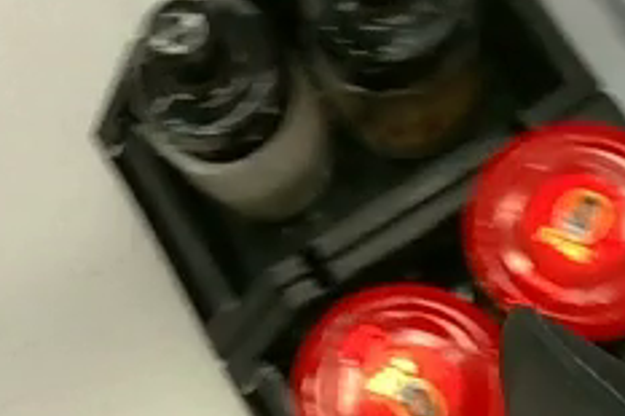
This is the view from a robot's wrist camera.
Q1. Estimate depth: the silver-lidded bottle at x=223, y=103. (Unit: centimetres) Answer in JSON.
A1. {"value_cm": 36.5}

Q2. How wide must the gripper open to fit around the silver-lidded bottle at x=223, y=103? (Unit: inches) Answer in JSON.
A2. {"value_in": 2.2}

